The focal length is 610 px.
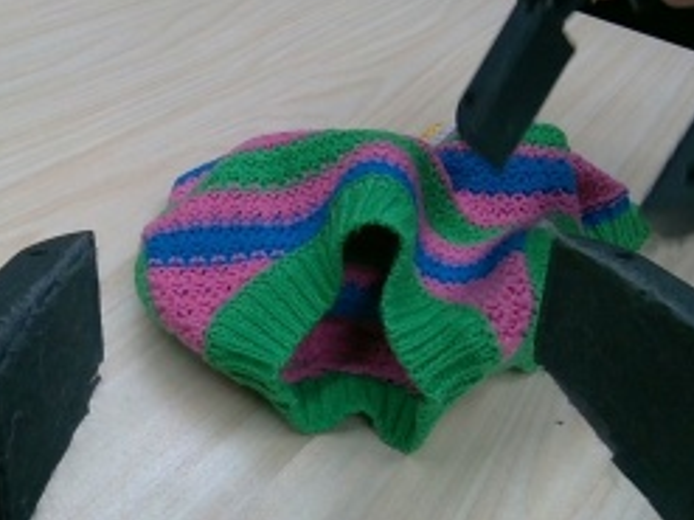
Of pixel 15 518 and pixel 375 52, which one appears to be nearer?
pixel 15 518

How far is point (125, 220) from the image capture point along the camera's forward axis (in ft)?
0.758

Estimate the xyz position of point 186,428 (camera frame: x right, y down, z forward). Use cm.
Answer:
(-4.7, 4.9, 17.6)

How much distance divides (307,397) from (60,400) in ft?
0.353

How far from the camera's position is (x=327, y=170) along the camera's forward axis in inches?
7.77

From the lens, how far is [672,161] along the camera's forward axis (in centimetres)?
13.0

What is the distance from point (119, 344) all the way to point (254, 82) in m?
0.183

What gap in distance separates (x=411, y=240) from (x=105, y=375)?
101mm

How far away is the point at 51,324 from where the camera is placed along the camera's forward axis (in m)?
0.077

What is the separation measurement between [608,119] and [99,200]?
10.83 inches

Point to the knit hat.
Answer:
(375, 274)

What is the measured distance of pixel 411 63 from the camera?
368 mm

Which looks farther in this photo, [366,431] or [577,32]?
[577,32]

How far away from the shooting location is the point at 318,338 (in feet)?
0.624

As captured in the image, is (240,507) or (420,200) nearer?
(240,507)

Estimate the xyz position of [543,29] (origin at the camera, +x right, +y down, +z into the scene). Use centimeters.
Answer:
(4.9, -5.9, 16.0)

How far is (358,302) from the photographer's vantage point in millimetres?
192

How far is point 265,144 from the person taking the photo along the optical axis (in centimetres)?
21.0
